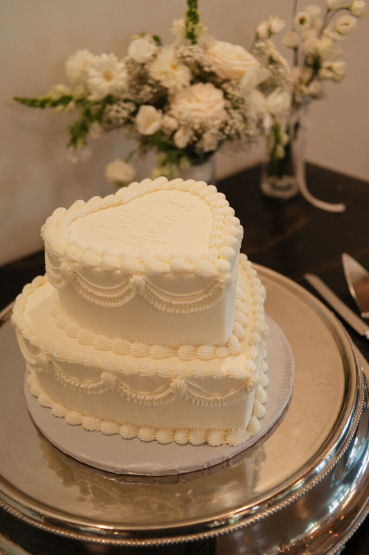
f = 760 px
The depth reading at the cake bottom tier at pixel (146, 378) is 26.4 in.
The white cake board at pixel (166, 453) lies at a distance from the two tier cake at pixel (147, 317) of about 5.1 in.
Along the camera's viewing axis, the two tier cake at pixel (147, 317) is 26.3 in out.
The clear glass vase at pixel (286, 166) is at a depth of 44.7 in.
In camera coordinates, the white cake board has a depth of 27.3 in.
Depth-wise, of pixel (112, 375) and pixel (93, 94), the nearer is pixel (112, 375).
